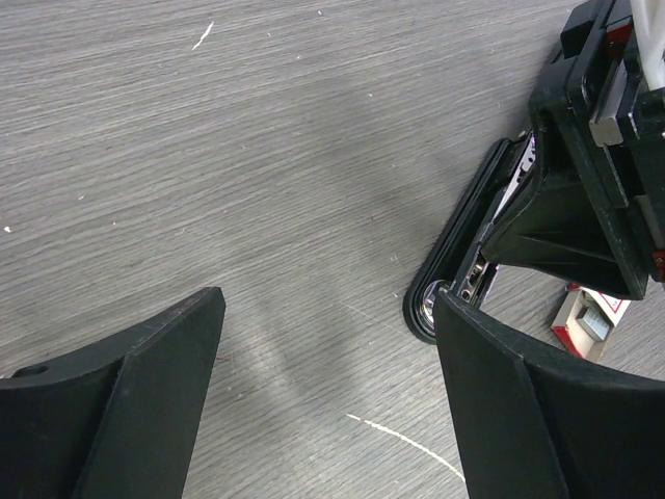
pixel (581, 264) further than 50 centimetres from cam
No

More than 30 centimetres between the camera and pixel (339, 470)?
No

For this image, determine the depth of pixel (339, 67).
27.7 centimetres

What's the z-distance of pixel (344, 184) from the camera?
25.7 centimetres

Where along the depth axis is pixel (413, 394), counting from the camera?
23.5 centimetres

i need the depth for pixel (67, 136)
22.2 centimetres

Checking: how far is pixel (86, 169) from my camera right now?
22.0 centimetres

